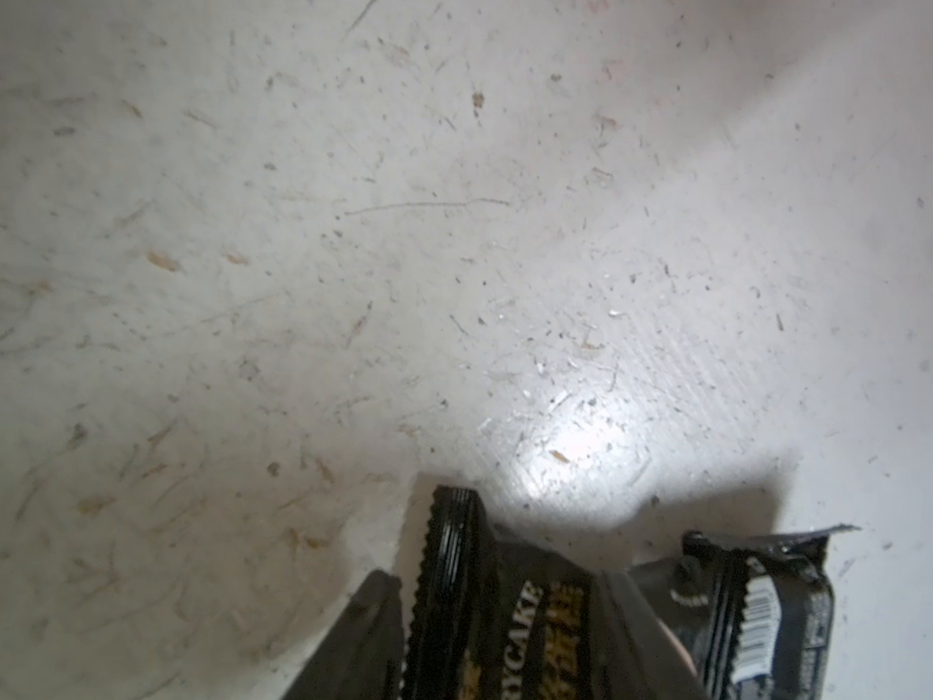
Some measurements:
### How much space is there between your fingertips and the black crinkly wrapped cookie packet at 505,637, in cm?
1.1

